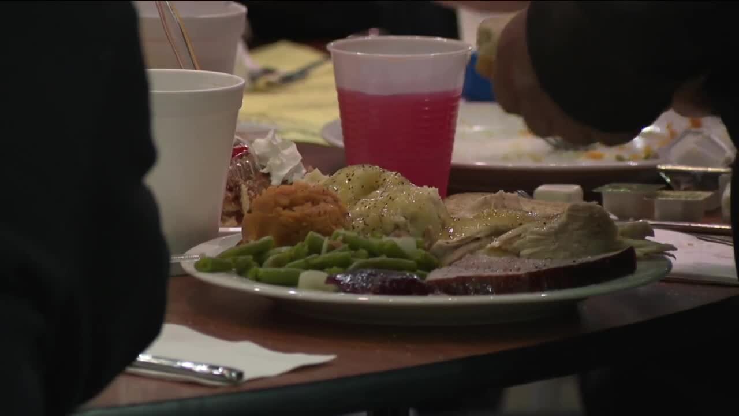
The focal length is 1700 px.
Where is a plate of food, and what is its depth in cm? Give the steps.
Position in the image: (422, 254)
Edge pixels: (190, 250), (670, 265)
Span in pixels = sqrt((670 - 190)^2 + (265 - 250)^2) = 480 px
Actual span ≈ 24.9 cm
Distance from the camera = focal length * actual span / span in pixels = 1700 * 24.9 / 480 = 88.2 cm
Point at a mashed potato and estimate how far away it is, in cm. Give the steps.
Position in the image: (388, 203)
Edge pixels: (326, 179), (445, 224)
Span in pixels = sqrt((445 - 326)^2 + (224 - 179)^2) = 127 px
Actual span ≈ 6.9 cm
Distance from the camera = focal length * actual span / span in pixels = 1700 * 6.9 / 127 = 92.4 cm
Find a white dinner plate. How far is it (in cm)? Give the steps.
Position in the image: (422, 305)
Edge pixels: (182, 264), (659, 279)
Span in pixels = sqrt((659 - 182)^2 + (279 - 264)^2) = 477 px
Actual span ≈ 23.6 cm
Distance from the camera = focal length * actual span / span in pixels = 1700 * 23.6 / 477 = 84.1 cm
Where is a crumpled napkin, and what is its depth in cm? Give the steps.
Position in the image: (222, 355)
Edge pixels: (147, 349), (335, 357)
Span in pixels = sqrt((335 - 147)^2 + (357 - 349)^2) = 188 px
Actual span ≈ 8.9 cm
Distance from the camera = focal length * actual span / span in pixels = 1700 * 8.9 / 188 = 80.5 cm
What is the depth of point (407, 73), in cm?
109.0
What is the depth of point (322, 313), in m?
0.856
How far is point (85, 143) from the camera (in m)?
0.665
